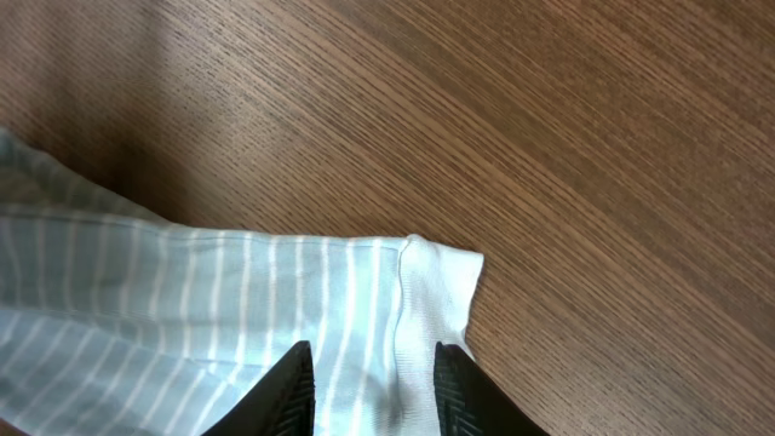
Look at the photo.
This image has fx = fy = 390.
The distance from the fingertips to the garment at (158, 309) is 4.6 inches.
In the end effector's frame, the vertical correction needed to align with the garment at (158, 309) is 1.3 inches down.
